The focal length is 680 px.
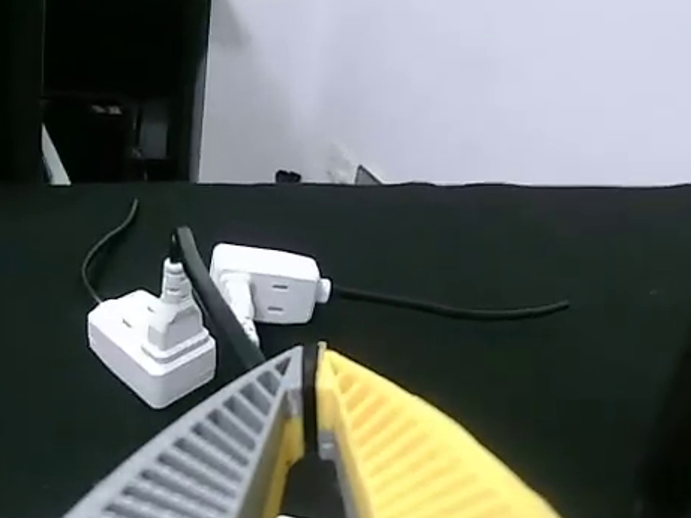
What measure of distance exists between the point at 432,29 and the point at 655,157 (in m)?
0.639

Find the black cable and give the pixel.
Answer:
[222,312]

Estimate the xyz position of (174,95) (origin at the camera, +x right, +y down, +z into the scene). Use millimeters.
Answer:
(-503, -483, 1994)

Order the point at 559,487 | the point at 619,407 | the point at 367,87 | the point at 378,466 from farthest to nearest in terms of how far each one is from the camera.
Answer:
1. the point at 367,87
2. the point at 619,407
3. the point at 559,487
4. the point at 378,466

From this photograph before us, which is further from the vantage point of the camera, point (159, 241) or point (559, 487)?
point (159, 241)

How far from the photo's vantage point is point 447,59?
51.31 inches

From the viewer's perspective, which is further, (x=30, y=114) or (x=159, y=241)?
(x=30, y=114)

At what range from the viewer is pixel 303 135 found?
6.654 ft

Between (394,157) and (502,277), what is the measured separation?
117.8 centimetres

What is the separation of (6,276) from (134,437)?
118 millimetres

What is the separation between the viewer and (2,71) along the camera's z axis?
534 millimetres

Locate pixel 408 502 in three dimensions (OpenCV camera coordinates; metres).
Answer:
(0.008, 0.033, 0.092)

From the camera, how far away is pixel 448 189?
0.479 meters

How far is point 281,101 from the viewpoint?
6.502 feet

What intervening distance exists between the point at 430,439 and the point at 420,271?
0.269 m

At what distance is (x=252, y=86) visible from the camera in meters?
1.970

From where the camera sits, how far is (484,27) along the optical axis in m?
1.184

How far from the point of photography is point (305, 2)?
1852 mm
